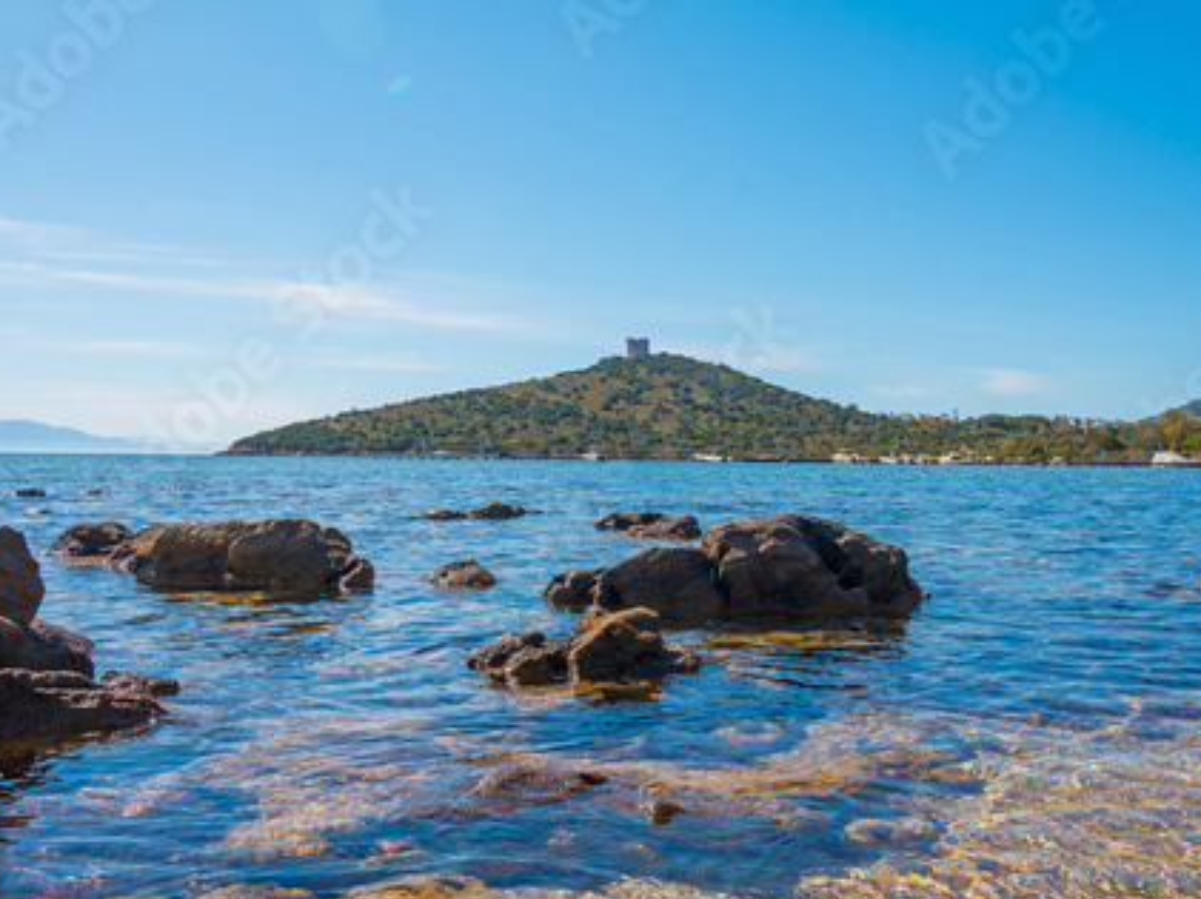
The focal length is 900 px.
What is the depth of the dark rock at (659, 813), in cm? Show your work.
Edges: (640, 811), (684, 811)
Physical span ≈ 38.4 cm
Span in the image = 684 - 640 = 44 px
Depth = focal length * physical span / span in the image = 900 * 38.4 / 44 = 785.5 cm
